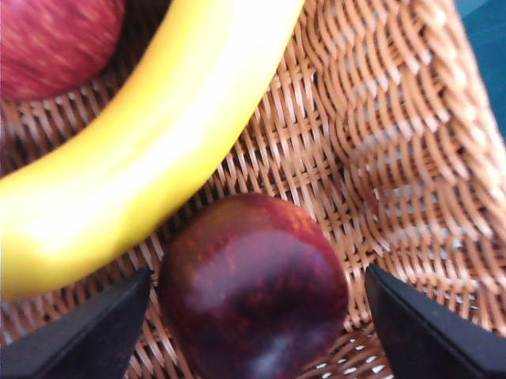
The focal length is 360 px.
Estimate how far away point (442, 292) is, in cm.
13.8
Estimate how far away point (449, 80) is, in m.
0.114
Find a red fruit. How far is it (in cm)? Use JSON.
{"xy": [55, 40], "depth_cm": 10.5}
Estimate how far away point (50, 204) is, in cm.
9.9
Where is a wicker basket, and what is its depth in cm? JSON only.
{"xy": [379, 158], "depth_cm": 14.5}
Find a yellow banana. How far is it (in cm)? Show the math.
Pixel: (159, 142)
Edges: (107, 105), (196, 190)
Size in the image = sqrt((196 - 107)**2 + (190 - 105)**2) = 123 px
Physical size ~ 4.1 cm
Depth = focal length * physical size / size in the image = 360 * 4.1 / 123 = 12.0 cm
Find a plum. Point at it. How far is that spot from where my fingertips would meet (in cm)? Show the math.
Where the fingertips would meet: pixel (261, 276), depth ~ 12.3 cm
Plum: pixel (253, 285), depth ~ 9.6 cm
Forward = object depth - fingertip depth = 9.6 - 12.3 = -2.7 cm
Right of the fingertips ~ -0.3 cm
Down from the fingertips ~ -0.4 cm
Distance = sqrt(forward**2 + right**2 + down**2) = sqrt((-2.7)**2 + (-0.3)**2 + (-0.4)**2) = 2.7 cm
